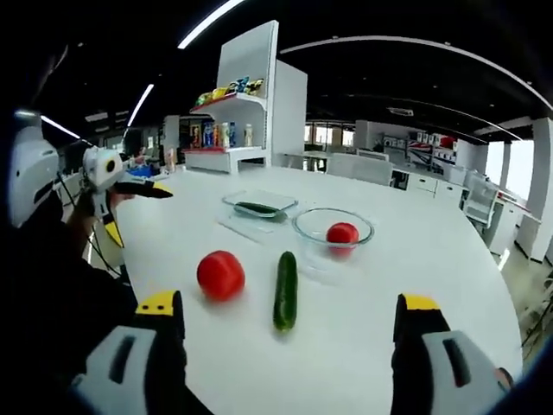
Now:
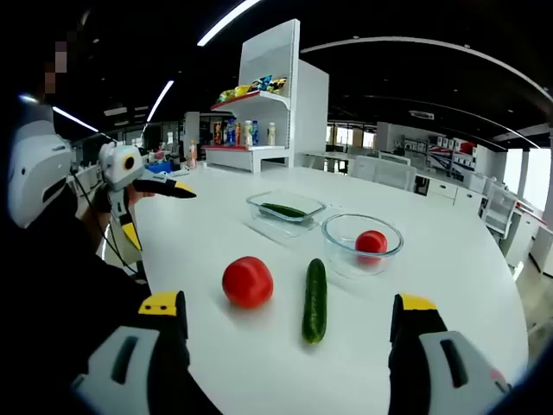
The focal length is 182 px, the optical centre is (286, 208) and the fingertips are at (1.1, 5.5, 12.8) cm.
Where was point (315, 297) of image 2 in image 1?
[285, 287]
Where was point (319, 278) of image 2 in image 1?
[288, 269]
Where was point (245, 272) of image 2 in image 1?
[217, 265]
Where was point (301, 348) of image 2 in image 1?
[273, 336]
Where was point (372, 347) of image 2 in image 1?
[344, 333]
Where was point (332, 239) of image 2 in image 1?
[302, 233]
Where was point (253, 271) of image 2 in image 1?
[224, 264]
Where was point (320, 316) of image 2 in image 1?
[291, 304]
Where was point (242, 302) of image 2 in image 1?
[215, 293]
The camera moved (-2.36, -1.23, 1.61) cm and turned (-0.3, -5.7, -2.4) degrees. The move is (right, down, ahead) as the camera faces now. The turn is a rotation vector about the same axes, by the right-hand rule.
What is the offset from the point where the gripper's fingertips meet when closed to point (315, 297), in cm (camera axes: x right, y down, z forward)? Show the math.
In image 1: (285, 287)
Lens distortion: too large to triangulate
Depth: about 23.1 cm
Right of the camera: about 4.1 cm
Down from the camera: about 12.5 cm
From the fingertips = (right, down, depth) - fingertips = (4.1, 12.5, 23.1) - (1.1, 5.5, 12.8) = (3.0, 7.0, 10.3) cm
Between the fingers? no
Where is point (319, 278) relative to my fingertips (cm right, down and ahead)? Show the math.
In image 1: (288, 269)
Lens distortion: too large to triangulate
Depth: about 26.6 cm
Right of the camera: about 5.2 cm
Down from the camera: about 10.9 cm
From the fingertips = (right, down, depth) - fingertips = (5.2, 10.9, 26.6) - (1.1, 5.5, 12.8) = (4.1, 5.4, 13.8) cm
Between the fingers? no
